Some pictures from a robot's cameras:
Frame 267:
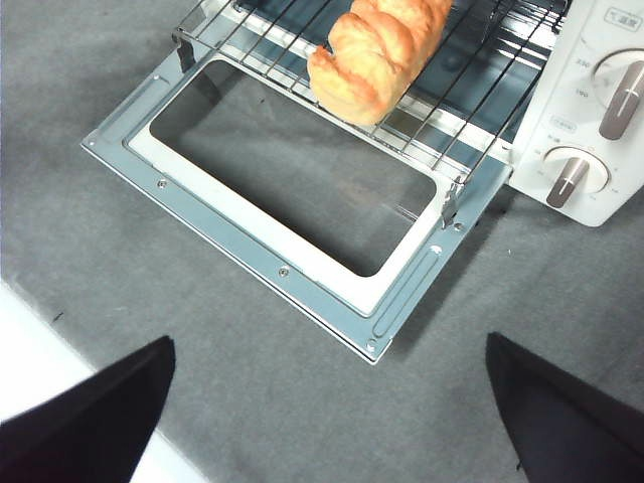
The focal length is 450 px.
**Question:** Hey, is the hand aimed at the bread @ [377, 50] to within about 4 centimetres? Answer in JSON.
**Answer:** {"result": false}

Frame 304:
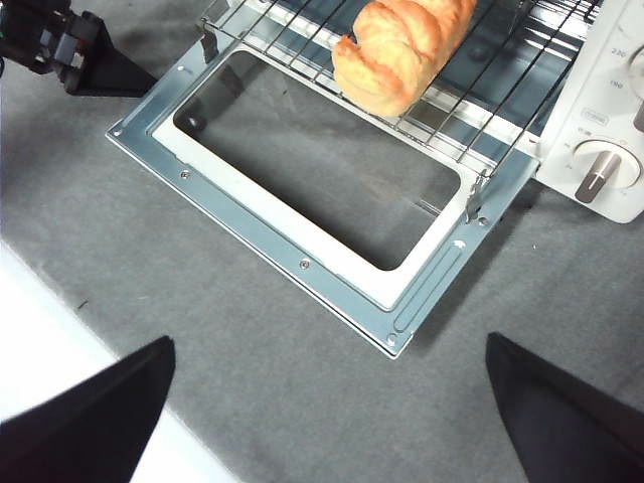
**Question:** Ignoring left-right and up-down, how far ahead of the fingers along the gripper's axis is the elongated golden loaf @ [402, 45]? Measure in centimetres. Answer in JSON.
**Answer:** {"result_cm": 17.3}

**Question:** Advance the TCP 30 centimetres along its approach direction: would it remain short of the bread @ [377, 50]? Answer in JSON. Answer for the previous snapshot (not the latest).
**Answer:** {"result": false}

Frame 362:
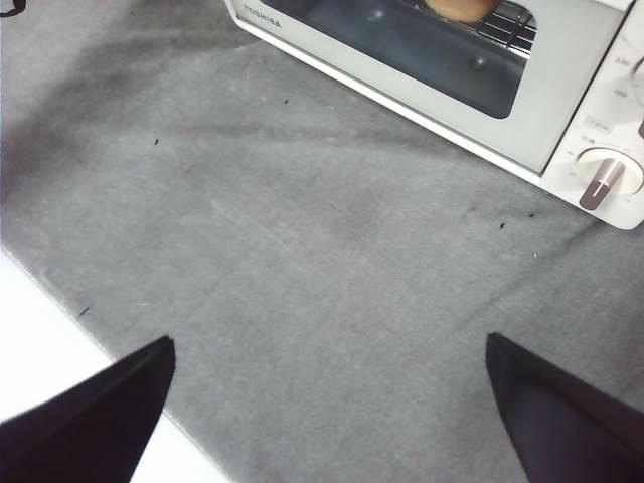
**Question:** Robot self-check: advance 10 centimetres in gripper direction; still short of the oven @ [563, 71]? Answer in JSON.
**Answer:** {"result": true}

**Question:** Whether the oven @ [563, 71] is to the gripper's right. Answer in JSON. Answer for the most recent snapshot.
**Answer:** {"result": true}

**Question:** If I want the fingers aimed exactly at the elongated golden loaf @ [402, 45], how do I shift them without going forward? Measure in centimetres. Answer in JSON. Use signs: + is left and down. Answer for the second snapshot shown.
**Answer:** {"left_cm": -4.0, "down_cm": -8.1}

